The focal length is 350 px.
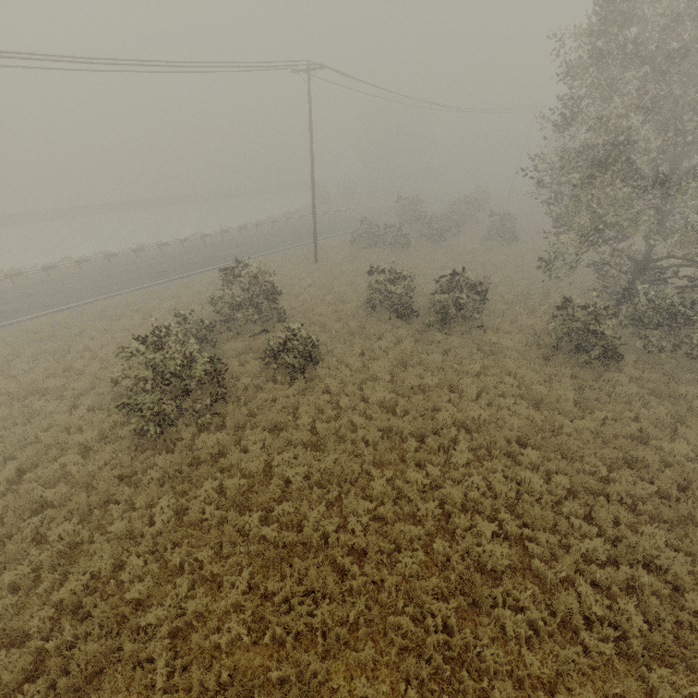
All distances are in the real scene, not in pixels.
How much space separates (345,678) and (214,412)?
25.9 ft

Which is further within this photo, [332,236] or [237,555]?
[332,236]

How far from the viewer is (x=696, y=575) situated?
7.30 m

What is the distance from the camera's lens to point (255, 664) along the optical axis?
6.45m

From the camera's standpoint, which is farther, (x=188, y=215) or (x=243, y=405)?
(x=188, y=215)

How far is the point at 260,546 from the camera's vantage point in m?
8.10

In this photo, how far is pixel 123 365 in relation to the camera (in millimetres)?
10570

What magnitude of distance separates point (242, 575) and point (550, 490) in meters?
7.95

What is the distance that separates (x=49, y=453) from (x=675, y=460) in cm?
1858

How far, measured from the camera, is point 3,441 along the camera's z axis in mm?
11242

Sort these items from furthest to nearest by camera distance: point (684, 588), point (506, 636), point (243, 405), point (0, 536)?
1. point (243, 405)
2. point (0, 536)
3. point (684, 588)
4. point (506, 636)

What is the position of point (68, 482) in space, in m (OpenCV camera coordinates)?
(-7.97, 3.79, 9.91)

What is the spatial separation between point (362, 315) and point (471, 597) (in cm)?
1333

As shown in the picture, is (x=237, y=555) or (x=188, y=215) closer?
(x=237, y=555)

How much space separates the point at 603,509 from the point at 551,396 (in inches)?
174

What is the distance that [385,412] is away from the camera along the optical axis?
488 inches

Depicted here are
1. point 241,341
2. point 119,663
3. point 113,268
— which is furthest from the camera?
point 113,268

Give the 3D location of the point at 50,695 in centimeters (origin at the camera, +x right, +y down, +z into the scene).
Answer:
(-512, 594, 599)

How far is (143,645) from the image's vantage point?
6.50m

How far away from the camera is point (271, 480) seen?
32.7ft

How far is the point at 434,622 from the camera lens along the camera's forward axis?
6852 millimetres
